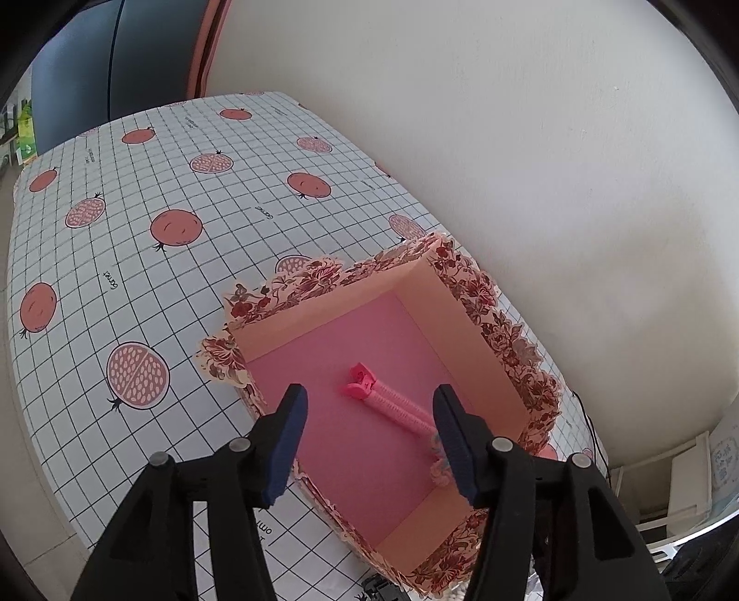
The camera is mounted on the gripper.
Operator: quick q: pixel (353, 130) farther from cam than pixel (196, 383)?
Robot: Yes.
Operator: Work out whether pixel (438, 380) or pixel (523, 489) is the more distant one.
Robot: pixel (438, 380)
Operator: How far off is pixel (310, 217) from whoever took this picture, in millimetres? Digits only.
Robot: 382
Operator: Of pixel (169, 143) and pixel (253, 458), which has the smaller depth?
Robot: pixel (253, 458)
Operator: How far are pixel (196, 383) and pixel (438, 380) from each other, in millimetres? Digits only.
Robot: 269
Operator: How far from pixel (310, 217) is pixel (523, 489), in millimetres? Digits only.
Robot: 397
